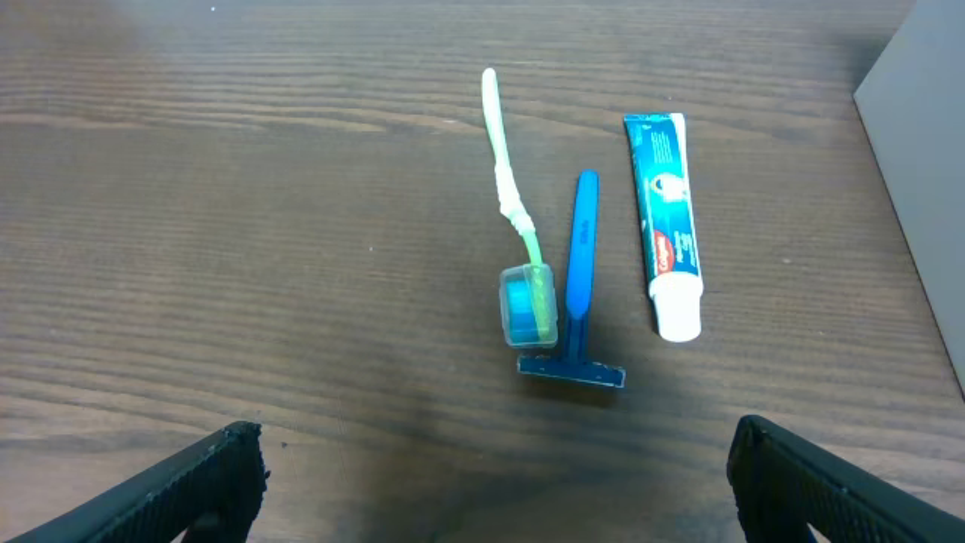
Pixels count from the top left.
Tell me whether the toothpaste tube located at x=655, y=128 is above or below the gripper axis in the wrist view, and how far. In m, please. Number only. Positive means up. +0.027
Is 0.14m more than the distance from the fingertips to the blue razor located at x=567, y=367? yes
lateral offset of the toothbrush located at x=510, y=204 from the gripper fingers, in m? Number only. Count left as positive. -0.013
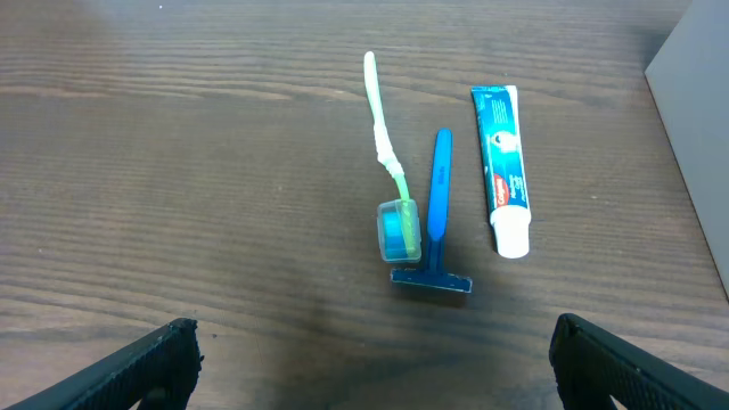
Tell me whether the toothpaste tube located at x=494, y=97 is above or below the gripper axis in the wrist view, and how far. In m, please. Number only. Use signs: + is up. +0.027
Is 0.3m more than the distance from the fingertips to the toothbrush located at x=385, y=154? yes
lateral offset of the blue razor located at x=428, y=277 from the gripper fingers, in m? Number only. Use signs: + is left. -0.033
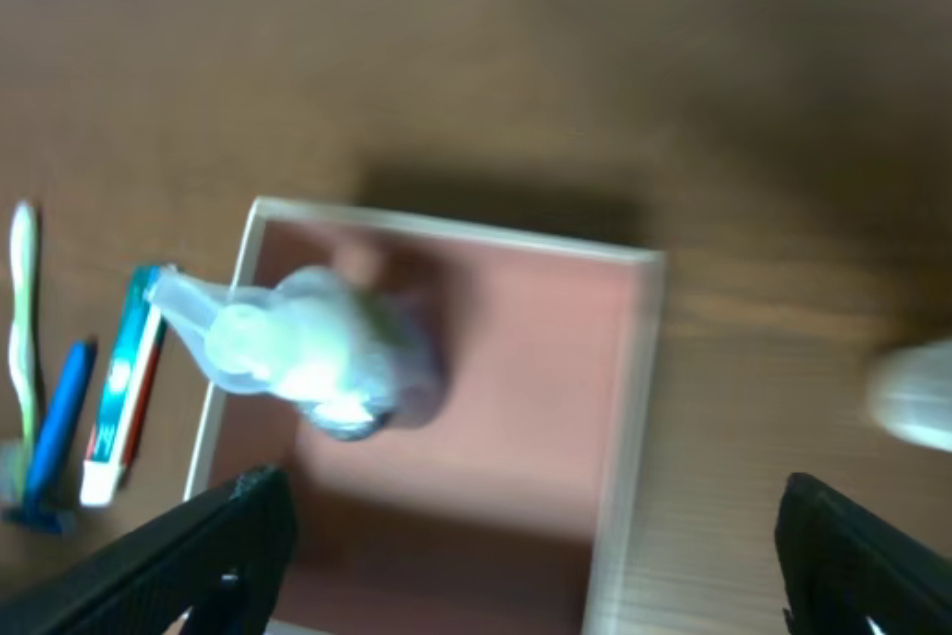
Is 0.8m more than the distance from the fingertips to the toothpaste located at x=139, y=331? yes
